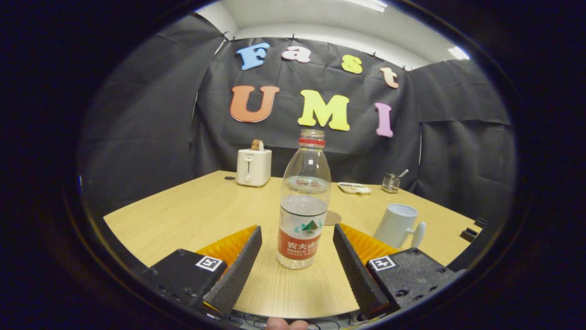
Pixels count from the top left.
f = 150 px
Please report the distance between the lens and the white cup. I need it in metres.
0.233 metres

In the real world, how wide is the bottle in metres?
0.054 metres

Depth reading at the bottle in metres?
0.156 metres

